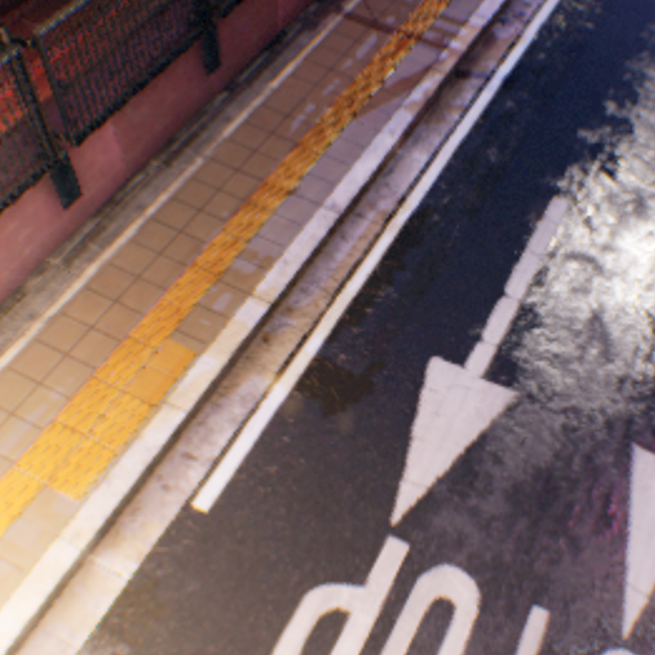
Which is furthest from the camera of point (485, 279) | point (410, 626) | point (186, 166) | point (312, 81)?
point (312, 81)

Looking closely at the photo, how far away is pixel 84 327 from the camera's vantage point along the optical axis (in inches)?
307

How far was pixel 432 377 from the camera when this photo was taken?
301 inches

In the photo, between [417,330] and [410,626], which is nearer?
[410,626]

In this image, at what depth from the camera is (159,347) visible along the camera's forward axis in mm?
7641

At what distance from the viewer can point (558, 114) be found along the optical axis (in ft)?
32.5

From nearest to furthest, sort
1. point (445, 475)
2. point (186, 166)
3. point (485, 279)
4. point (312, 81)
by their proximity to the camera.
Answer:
point (445, 475), point (485, 279), point (186, 166), point (312, 81)

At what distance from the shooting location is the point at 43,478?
6895mm

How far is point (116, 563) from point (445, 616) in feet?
8.73

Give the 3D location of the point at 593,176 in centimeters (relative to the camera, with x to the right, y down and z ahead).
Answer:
(321, -180, 926)

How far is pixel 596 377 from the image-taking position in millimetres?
7623

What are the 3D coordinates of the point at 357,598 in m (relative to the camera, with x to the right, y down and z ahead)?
(0.28, 2.18, 6.45)

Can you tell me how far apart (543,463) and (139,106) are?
17.5 feet

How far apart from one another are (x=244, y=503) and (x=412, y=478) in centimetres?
146

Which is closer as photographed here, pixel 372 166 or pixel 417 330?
pixel 417 330

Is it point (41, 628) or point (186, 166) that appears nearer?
point (41, 628)

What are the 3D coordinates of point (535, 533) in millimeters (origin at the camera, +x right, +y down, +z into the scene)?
(1824, 1772, 6718)

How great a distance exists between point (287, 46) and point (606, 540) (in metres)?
7.05

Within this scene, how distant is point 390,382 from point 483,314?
1272 millimetres

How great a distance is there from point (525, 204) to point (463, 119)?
156 centimetres

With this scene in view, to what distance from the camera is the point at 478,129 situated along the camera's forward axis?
974cm

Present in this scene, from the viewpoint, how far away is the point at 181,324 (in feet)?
25.6

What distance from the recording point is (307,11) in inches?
420
